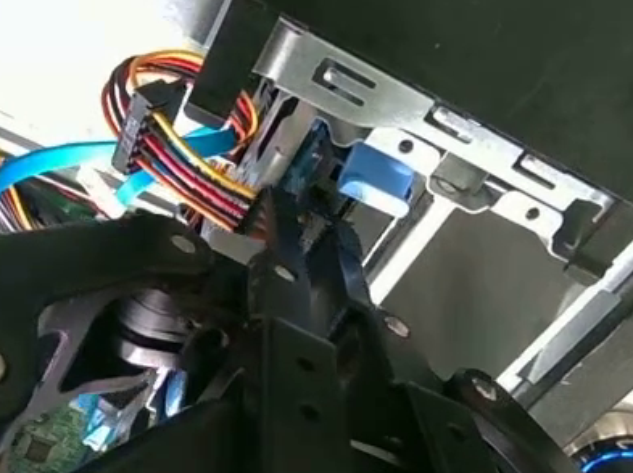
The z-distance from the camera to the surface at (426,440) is 9 centimetres.
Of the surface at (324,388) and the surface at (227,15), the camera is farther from the surface at (227,15).
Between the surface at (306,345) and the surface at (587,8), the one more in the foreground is the surface at (306,345).
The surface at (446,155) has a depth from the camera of 15 centimetres.
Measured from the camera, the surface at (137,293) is 10 centimetres away.
